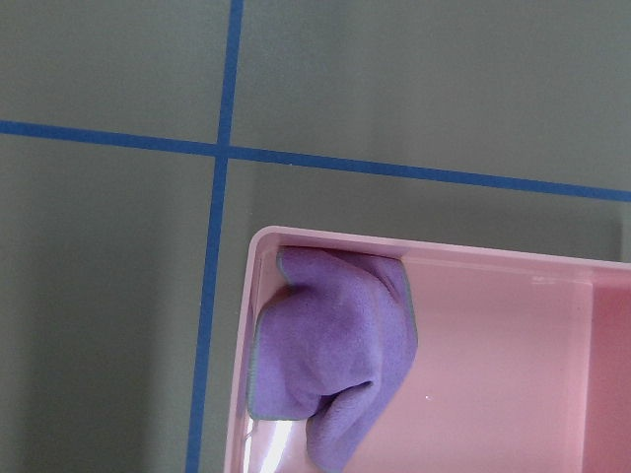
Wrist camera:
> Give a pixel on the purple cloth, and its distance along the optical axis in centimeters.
column 329, row 360, 32 centimetres
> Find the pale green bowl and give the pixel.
Pale green bowl not found
